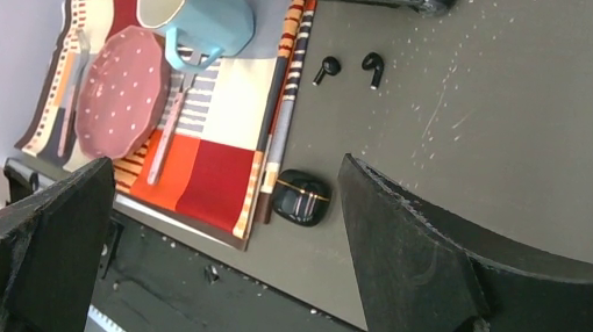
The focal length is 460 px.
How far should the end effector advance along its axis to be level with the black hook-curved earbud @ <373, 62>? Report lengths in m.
about 0.200 m
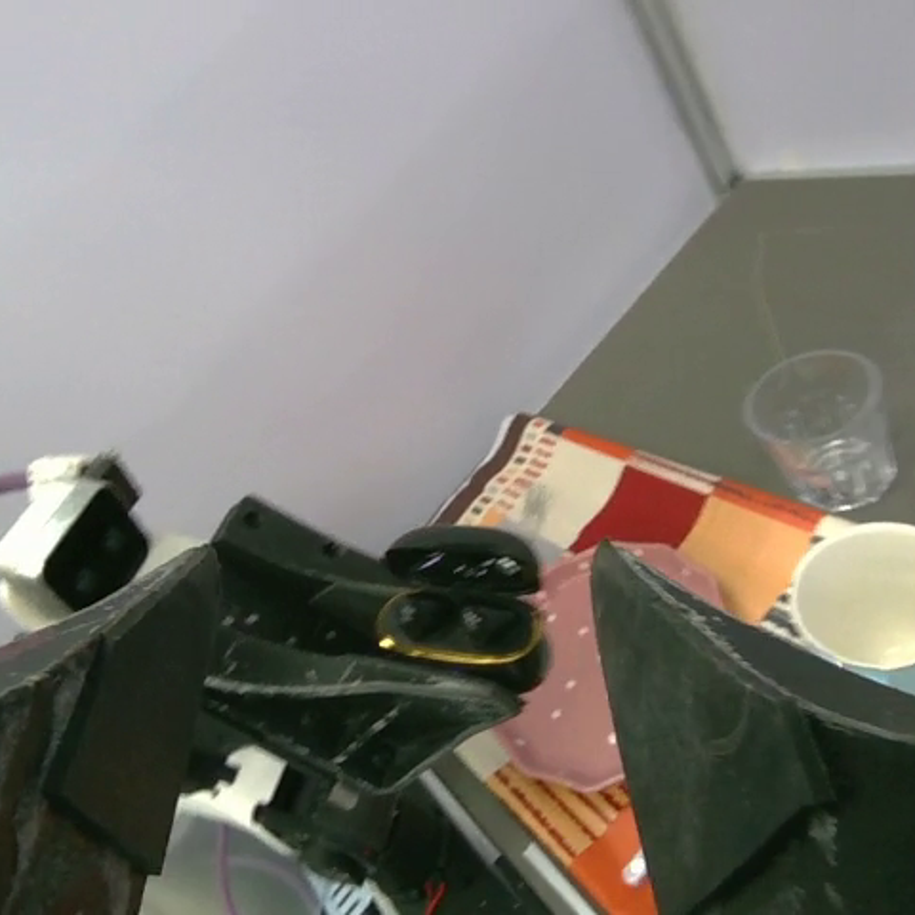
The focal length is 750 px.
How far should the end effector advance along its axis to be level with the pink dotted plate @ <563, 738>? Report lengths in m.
about 0.111 m
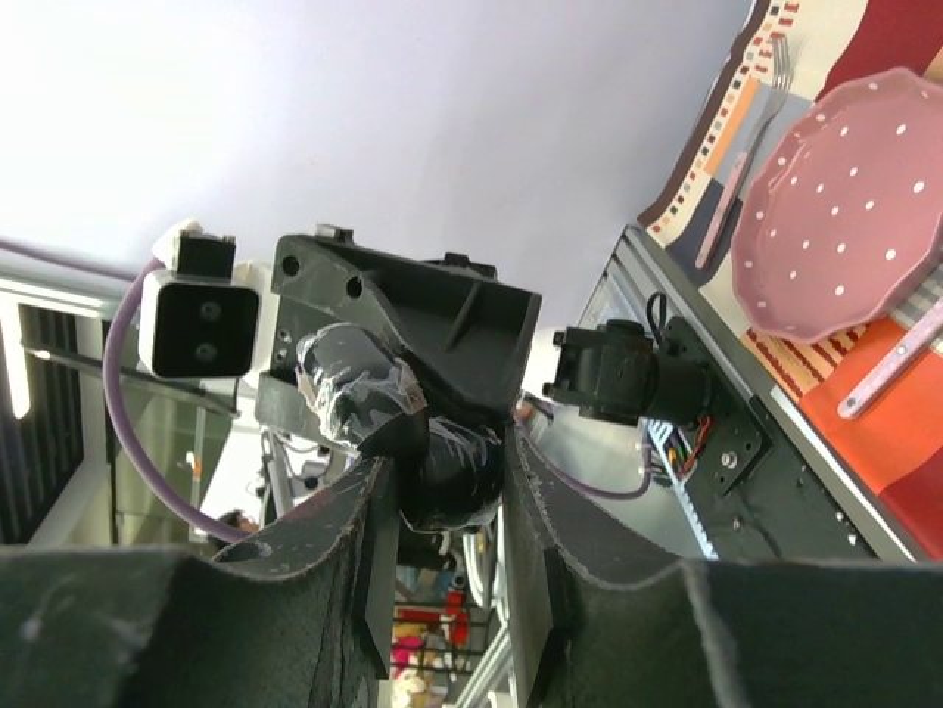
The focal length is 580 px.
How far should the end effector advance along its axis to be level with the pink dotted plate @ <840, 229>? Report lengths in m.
about 0.260 m
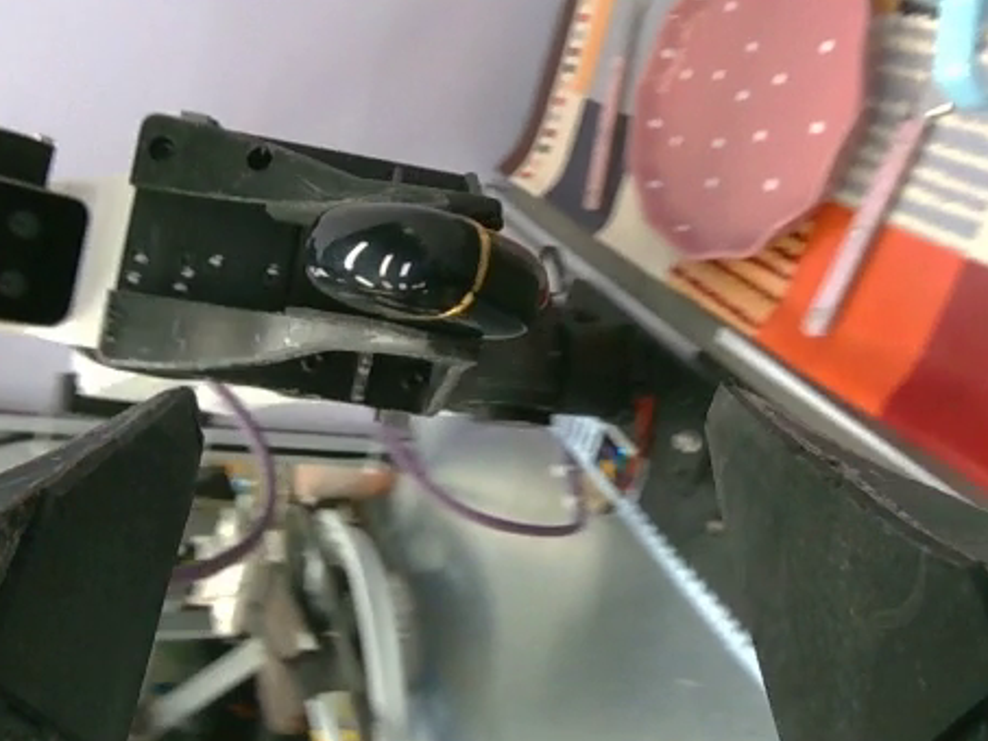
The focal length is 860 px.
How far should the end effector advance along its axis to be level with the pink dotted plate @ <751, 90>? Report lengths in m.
about 0.332 m
